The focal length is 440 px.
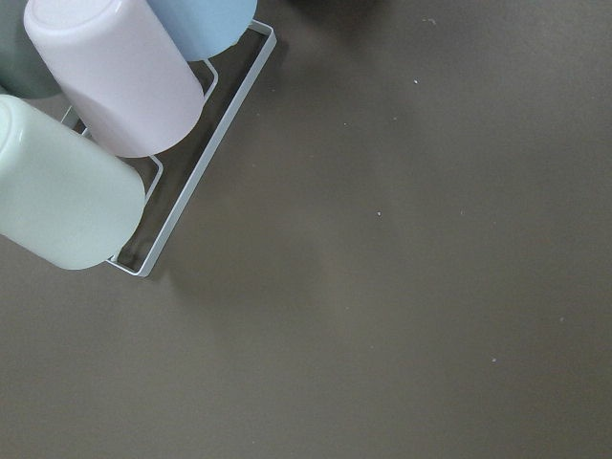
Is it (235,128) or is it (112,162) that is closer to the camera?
(112,162)

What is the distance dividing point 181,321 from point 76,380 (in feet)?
0.30

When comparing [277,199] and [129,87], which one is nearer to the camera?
[129,87]

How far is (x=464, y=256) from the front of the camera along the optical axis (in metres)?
0.32

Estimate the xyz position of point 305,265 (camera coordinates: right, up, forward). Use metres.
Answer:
(-0.001, -0.025, 0.333)

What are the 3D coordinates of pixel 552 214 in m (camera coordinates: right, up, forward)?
(0.176, 0.012, 0.317)

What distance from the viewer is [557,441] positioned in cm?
28.7

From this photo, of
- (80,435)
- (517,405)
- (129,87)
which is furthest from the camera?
(80,435)

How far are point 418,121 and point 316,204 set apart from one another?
0.332 ft

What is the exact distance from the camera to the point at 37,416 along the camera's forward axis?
336mm

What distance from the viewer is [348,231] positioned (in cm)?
33.4

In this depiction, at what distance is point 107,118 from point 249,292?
155 millimetres

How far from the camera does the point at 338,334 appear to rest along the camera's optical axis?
320 millimetres

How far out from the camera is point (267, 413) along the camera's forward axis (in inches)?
12.40

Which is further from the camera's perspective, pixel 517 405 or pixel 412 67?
pixel 412 67

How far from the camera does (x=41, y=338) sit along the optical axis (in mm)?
349

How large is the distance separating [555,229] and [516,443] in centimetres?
14.8

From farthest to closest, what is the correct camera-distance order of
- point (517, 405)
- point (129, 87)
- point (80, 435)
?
1. point (80, 435)
2. point (517, 405)
3. point (129, 87)

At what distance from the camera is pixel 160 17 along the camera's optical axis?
0.26m

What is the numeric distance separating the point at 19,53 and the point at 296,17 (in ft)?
0.70

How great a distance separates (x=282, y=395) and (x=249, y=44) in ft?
0.93

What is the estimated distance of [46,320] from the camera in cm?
35.1

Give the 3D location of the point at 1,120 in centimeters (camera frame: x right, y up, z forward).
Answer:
(-14.0, 5.1, 20.3)
